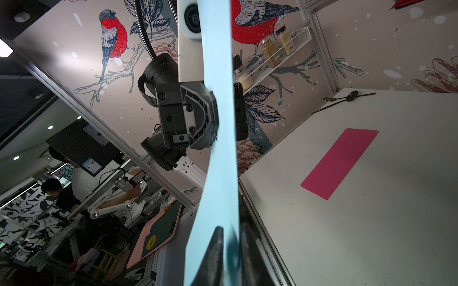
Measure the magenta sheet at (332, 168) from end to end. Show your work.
Real size ≈ 29.6 cm
Opposite edges: (313, 193), (362, 129)
Size in the image = √((362 - 313)² + (193 - 129)²) = 81 px
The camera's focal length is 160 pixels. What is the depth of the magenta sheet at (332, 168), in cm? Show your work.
Depth = focal length × real size / size in the image = 160 × 29.6 / 81 = 58.5 cm
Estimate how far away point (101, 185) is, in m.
0.812
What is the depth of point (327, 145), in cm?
64.3
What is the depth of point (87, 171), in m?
0.752
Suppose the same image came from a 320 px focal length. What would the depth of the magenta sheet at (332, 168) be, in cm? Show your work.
Depth = focal length × real size / size in the image = 320 × 29.6 / 81 = 116.9 cm
